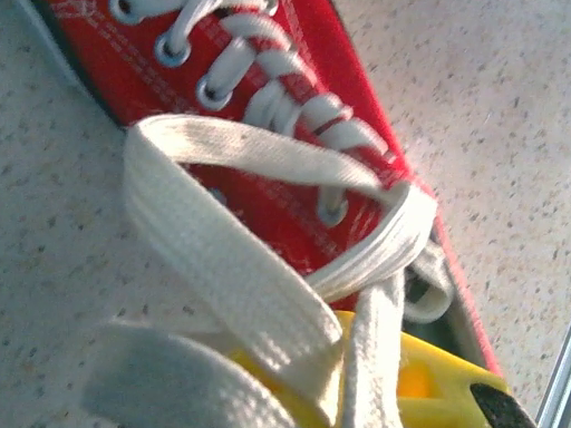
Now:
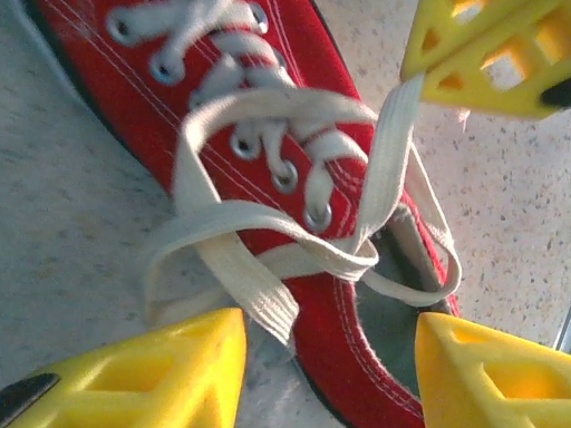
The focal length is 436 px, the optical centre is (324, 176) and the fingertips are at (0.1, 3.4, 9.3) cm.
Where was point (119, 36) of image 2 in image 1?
[122, 15]
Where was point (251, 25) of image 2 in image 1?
[260, 6]
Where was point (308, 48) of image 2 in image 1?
[318, 32]
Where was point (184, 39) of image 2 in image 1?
[191, 20]
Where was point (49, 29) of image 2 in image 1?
[46, 6]
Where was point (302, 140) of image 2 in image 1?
[316, 128]
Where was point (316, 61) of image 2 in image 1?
[326, 46]
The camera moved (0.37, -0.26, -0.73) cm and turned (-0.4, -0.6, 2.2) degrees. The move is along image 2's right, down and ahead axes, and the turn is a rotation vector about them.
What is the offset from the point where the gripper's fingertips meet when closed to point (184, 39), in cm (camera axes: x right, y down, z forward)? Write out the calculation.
Same point in image 1: (191, 20)
Lens distortion: small
With the camera's turn undone = (191, 20) rotated by (0.4, 0.6, -2.2) degrees = (190, 22)
Disparity in y = 22 − 39 = -17 px
Pixels from centre = 22 − 176 = -154 px
Depth = (focal length × move down − pixels from centre × move ahead) ÷ disparity = (436 × (-0.26) − (-154) × (-0.73)) ÷ (-17) = (-113.36 − 112.42) ÷ (-17) = -225.78 ÷ (-17) = 13.3 cm
Right of the camera = (x − centre x) × depth ÷ focal length = (184 − 324) × 13.3 ÷ 436 = -4.3 cm
Down from the camera = (y − centre y) × depth ÷ focal length = (39 − 176) × 13.3 ÷ 436 = -4.2 cm
Offset = (right, down, depth) − fingertips = (-4.3, -4.2, 13.3) − (0.1, 3.4, 9.3) = (-4.4, -7.6, 4.0) cm
Would the fingertips close on that exact spot? no
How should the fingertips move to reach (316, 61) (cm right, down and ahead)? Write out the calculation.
Same point in image 1: (326, 46)
Lens distortion: small, but the point shifts too little to triangulate reliably
Depth by eye ≈ 15.4 cm
Right of the camera = (x − centre x) × depth ÷ focal length = (316 − 324) × 15.4 ÷ 436 = -0.3 cm
Down from the camera = (y − centre y) × depth ÷ focal length = (61 − 176) × 15.4 ÷ 436 = -4.1 cm
Offset = (right, down, depth) − fingertips = (-0.3, -4.1, 15.4) − (0.1, 3.4, 9.3) = (-0.4, -7.5, 6.1) cm
Would the fingertips close on that exact spot? no
